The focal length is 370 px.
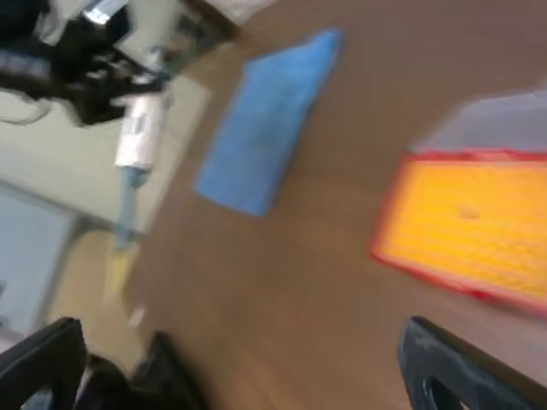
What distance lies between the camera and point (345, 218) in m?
0.414

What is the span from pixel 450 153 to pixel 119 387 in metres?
0.395

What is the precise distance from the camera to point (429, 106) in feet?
1.268

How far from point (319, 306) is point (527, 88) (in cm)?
26.3

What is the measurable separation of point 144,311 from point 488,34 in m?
0.728

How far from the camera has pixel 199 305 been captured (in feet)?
1.923

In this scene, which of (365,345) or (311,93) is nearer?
(365,345)

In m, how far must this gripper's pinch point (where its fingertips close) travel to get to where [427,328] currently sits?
0.045

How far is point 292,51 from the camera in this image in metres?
0.679

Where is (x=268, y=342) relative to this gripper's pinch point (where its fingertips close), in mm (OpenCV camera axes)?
(2, 123, 333)

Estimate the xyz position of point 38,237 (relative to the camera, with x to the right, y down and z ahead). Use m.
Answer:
(-1.066, 0.147, 1.593)

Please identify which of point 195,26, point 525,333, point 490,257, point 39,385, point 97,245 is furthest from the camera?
point 97,245

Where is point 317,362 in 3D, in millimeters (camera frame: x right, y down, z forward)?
(42, 153, 366)

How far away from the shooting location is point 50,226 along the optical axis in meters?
1.632

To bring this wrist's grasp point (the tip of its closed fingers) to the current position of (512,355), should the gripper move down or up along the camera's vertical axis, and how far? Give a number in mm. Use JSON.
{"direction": "down", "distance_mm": 62}

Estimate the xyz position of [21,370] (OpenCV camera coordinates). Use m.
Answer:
(-0.048, 0.032, 0.067)

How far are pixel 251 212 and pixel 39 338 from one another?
1.631 ft

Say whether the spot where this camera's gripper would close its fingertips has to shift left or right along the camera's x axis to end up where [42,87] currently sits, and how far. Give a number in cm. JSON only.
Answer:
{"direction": "left", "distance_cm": 22.2}

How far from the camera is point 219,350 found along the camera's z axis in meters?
0.500

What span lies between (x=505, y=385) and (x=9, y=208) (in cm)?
191.9

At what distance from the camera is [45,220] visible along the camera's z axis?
63.85 inches

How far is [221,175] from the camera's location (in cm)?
71.6

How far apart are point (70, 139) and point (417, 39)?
66.23 inches

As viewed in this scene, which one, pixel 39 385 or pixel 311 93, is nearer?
pixel 39 385

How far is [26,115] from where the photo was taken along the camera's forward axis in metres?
1.590

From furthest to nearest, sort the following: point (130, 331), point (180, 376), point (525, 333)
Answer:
point (130, 331) → point (180, 376) → point (525, 333)
